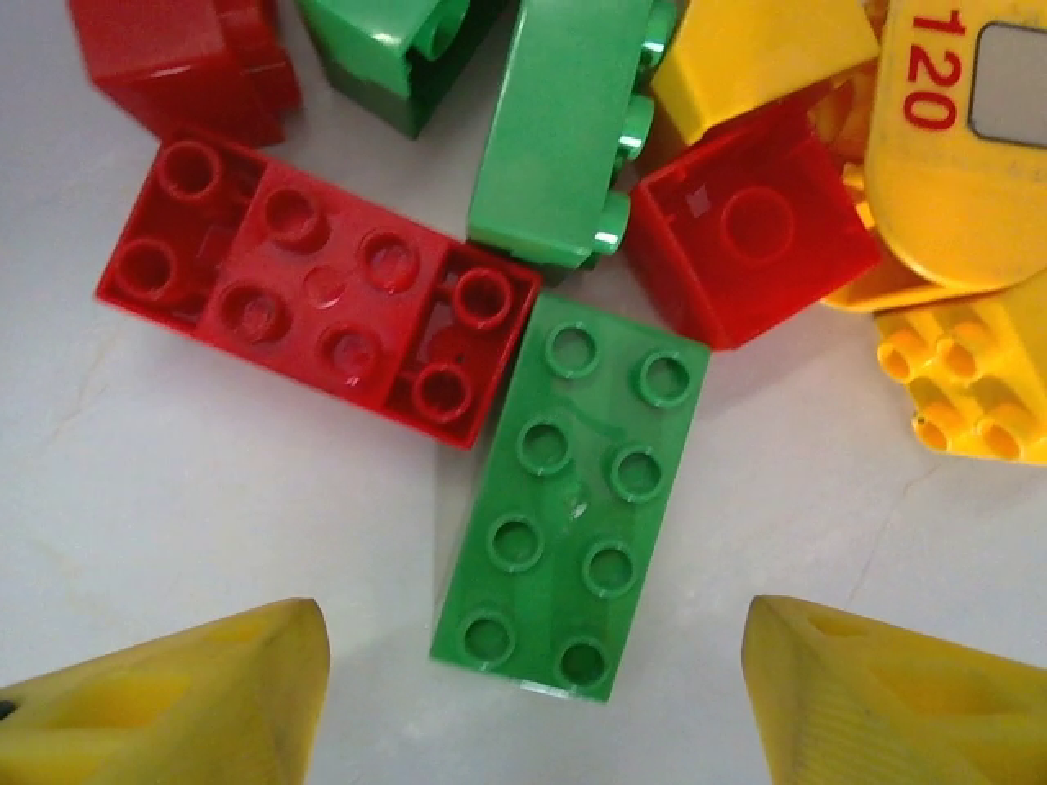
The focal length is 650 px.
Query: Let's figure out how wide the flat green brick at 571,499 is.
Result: 3.0 cm.
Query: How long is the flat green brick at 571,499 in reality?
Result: 6.1 cm.
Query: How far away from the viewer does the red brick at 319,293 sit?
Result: 10.1 cm.
